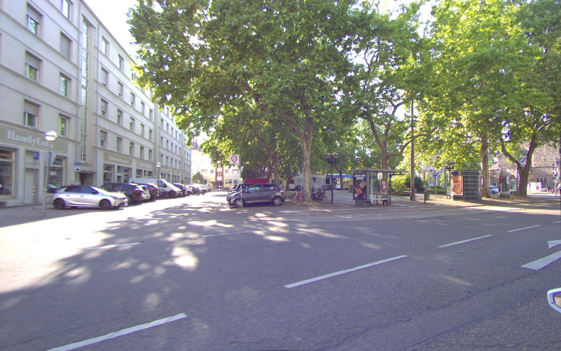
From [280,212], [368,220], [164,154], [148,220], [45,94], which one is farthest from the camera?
[164,154]

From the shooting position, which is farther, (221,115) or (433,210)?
(221,115)

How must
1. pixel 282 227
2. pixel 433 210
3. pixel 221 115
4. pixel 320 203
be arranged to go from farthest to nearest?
pixel 221 115 > pixel 320 203 > pixel 433 210 > pixel 282 227

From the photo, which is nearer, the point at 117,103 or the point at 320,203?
the point at 320,203

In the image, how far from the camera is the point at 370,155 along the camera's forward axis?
75009 mm

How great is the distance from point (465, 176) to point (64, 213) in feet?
99.6

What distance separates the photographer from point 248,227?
30.1ft

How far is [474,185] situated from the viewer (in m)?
26.9

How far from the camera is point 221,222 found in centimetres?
1026

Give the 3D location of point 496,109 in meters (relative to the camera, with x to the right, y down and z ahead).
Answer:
(19.46, -5.94, 26.21)

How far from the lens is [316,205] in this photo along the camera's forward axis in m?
17.0

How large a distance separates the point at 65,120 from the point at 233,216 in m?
19.9

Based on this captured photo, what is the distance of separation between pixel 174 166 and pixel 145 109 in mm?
20710

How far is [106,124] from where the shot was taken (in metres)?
29.8

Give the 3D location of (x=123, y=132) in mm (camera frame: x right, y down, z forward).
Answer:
(-18931, -5214, 34220)

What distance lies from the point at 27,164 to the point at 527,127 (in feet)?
158

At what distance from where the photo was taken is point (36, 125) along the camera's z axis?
19.7 metres

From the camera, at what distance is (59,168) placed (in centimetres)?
2324

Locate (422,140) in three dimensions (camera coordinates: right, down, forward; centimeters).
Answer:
(1561, -397, 3221)

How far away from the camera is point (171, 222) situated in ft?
32.4

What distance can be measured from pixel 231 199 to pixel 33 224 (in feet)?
33.4

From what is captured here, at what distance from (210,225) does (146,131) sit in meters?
38.8

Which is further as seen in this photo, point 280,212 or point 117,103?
point 117,103
